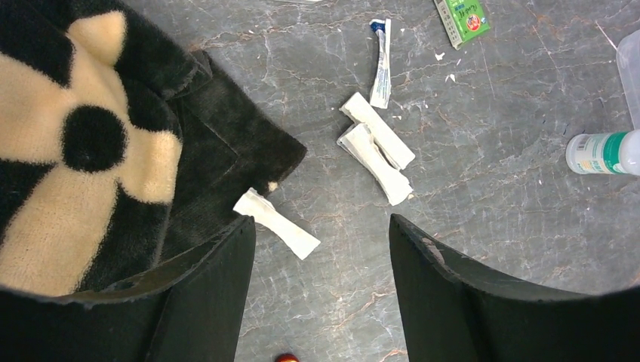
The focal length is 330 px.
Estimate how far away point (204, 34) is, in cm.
27.1
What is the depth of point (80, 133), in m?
0.15
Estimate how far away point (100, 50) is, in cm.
18.2
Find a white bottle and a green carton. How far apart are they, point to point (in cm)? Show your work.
White bottle: pixel (603, 152), depth ~ 33.0 cm
Green carton: pixel (460, 26), depth ~ 30.8 cm
Gap in the image plane ~ 19.5 cm
Depth gap = 33.0 - 30.8 = 2.2 cm
Straight-line distance = sqrt(gap in the image plane**2 + depth gap**2) = sqrt(19.5**2 + 2.2**2) = 19.6 cm
